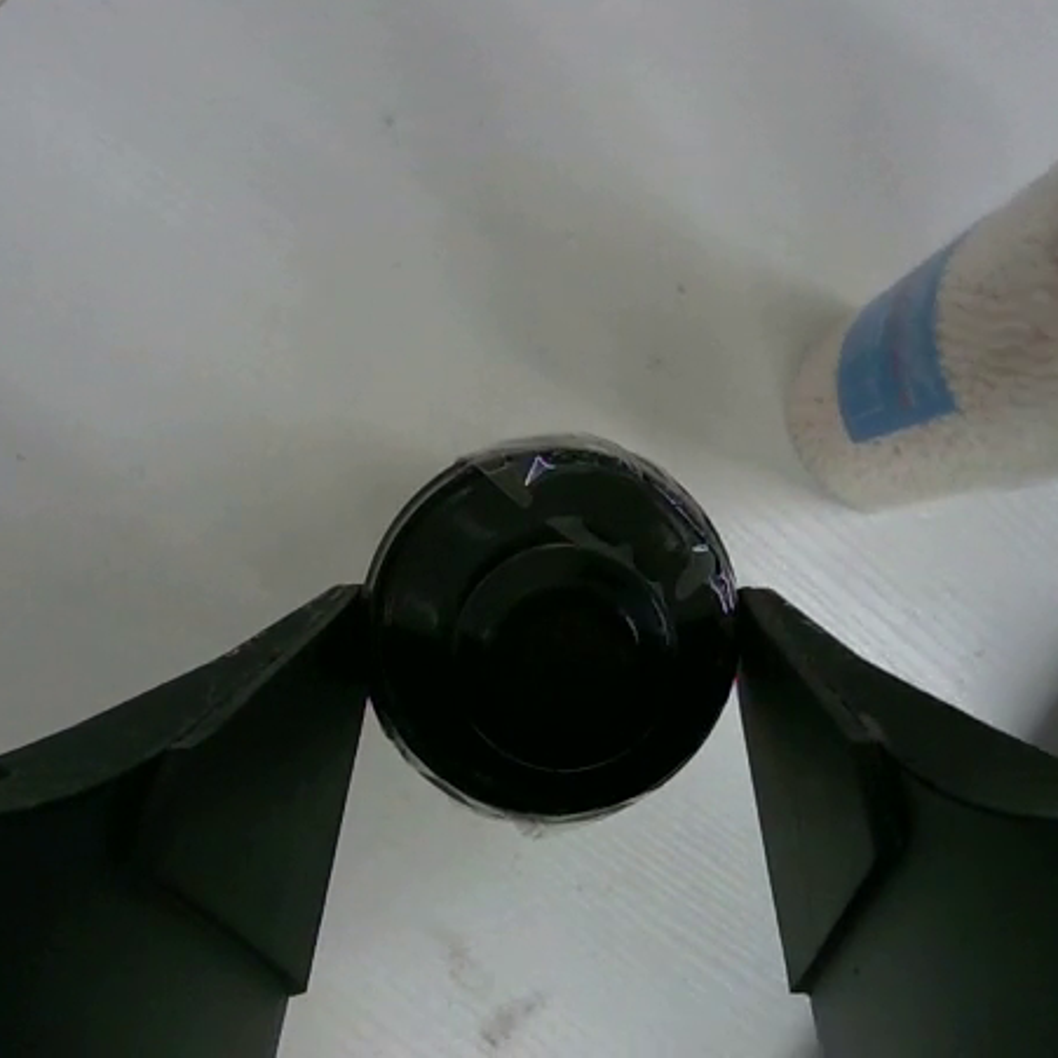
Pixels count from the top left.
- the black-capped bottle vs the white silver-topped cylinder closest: the black-capped bottle
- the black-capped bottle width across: 5.4 centimetres
